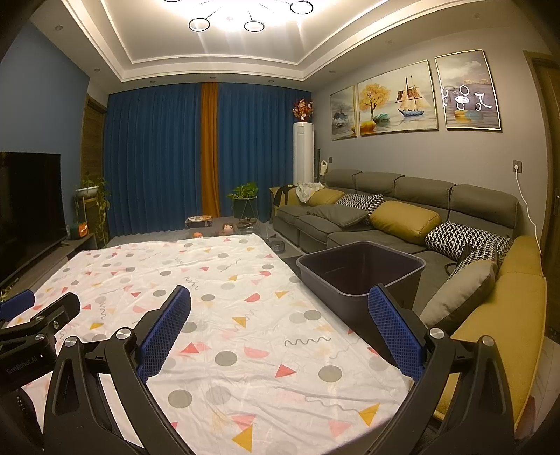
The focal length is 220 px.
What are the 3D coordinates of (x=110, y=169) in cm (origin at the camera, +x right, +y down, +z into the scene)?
(-264.0, -93.7, 256.2)

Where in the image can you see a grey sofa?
(373, 238)

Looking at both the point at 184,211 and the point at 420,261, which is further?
the point at 184,211

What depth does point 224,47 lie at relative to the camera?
212.5cm

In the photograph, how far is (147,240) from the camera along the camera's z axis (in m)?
2.694

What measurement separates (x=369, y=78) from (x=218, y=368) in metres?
3.087

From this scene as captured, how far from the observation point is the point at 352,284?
1.856 feet

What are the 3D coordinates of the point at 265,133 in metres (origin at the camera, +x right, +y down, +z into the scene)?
(-0.216, -1.597, 3.378)

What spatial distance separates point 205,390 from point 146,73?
142.44 inches

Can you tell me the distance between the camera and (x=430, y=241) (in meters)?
1.269

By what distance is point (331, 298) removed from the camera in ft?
1.183

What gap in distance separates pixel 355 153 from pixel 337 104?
0.888 meters

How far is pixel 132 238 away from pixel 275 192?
2300mm

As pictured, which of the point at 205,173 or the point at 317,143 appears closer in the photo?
the point at 205,173

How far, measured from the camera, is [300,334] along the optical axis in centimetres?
31.7

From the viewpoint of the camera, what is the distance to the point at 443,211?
141.1 cm

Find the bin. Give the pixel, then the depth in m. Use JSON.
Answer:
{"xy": [361, 277], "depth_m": 0.564}

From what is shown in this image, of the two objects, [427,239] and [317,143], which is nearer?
[427,239]

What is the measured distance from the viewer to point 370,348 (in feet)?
0.887
